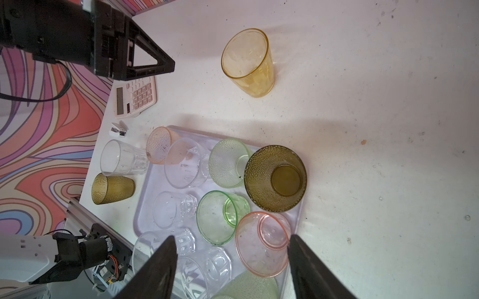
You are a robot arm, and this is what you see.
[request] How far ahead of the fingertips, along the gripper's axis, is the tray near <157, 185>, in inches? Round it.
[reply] 11 in.
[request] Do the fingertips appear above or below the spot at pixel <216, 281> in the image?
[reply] Above.
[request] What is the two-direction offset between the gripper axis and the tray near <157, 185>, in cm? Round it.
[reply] 18 cm to the left; 18 cm down.
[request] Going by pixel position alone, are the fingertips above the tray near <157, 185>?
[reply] No.
